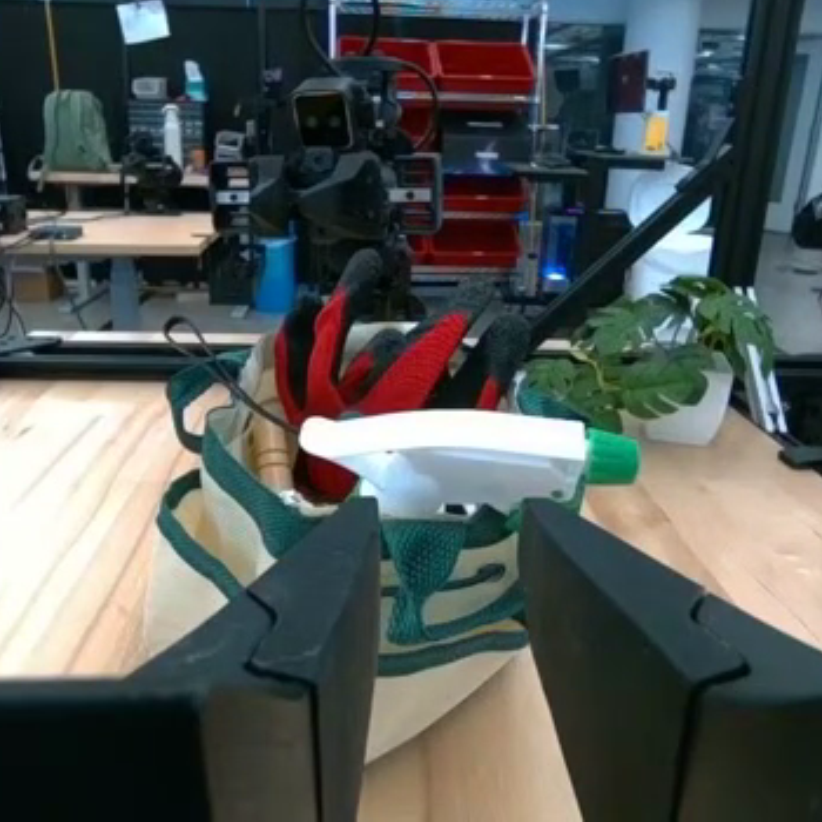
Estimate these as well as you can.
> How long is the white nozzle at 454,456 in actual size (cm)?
6.8
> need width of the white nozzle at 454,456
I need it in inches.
1.0
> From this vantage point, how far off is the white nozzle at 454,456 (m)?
0.206
